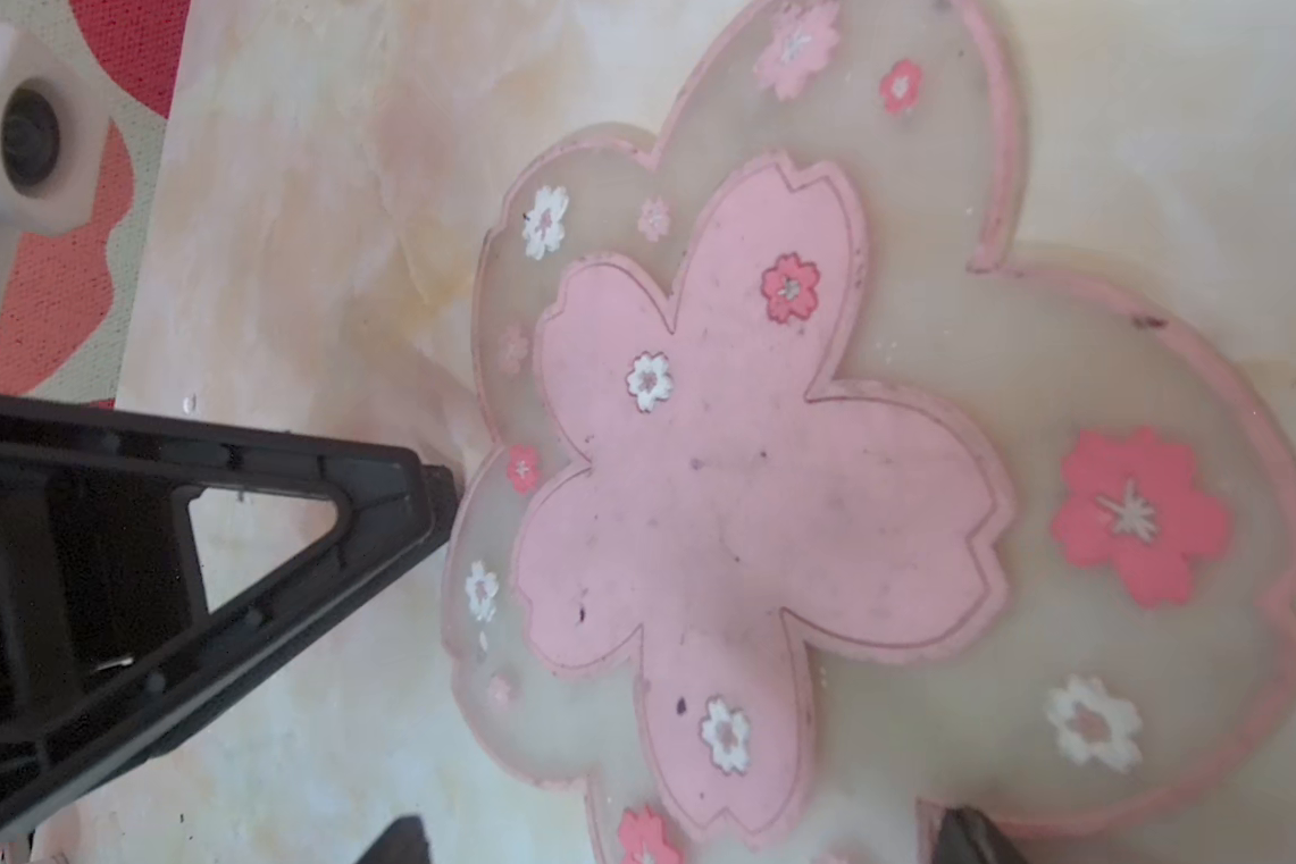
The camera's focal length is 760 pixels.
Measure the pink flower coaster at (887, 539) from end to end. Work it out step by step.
Real size ≈ 13.9 cm
Endpoints: (564, 143), (1062, 833)
Size in the image = √((1062 − 564)² + (833 − 143)²) = 851 px
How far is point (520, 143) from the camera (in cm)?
17.0
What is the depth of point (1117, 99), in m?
0.092
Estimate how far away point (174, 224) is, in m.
0.336
